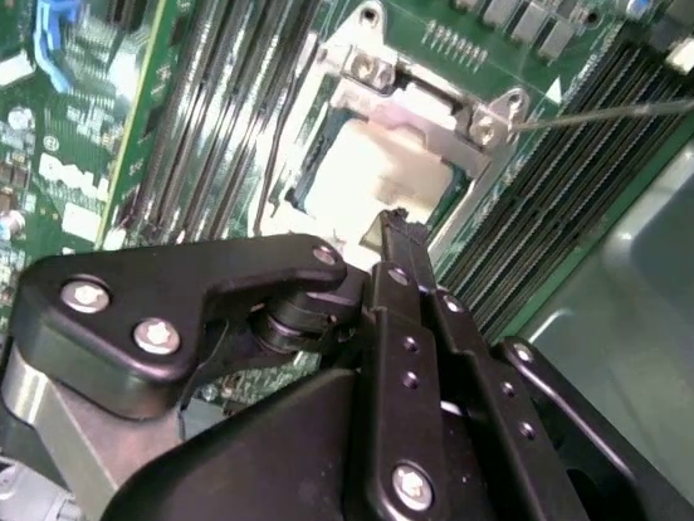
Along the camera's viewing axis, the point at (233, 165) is 17.9 cm out.
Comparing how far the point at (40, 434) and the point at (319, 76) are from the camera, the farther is the point at (319, 76).
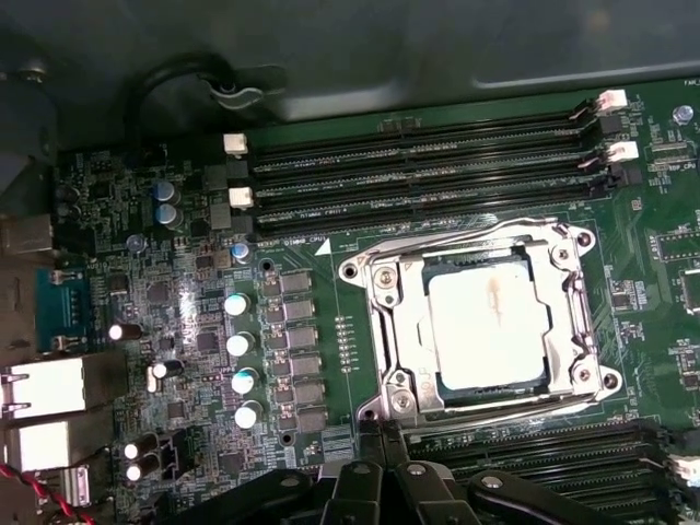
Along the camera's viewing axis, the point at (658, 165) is 17.7 cm out.
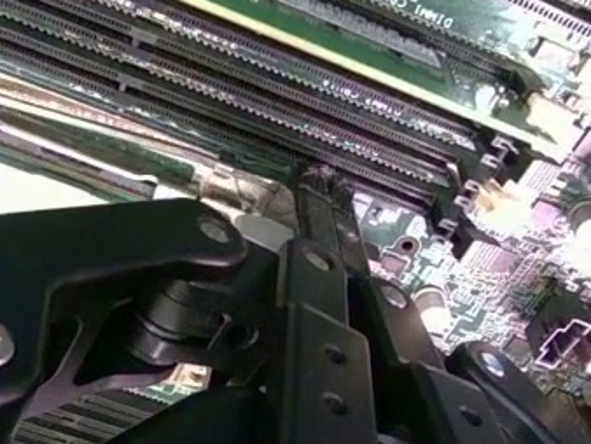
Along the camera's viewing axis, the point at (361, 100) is 14.5 cm out.
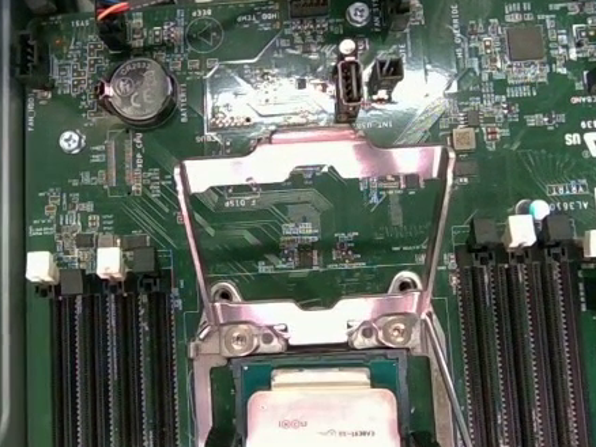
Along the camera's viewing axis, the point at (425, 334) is 16.3 cm out.
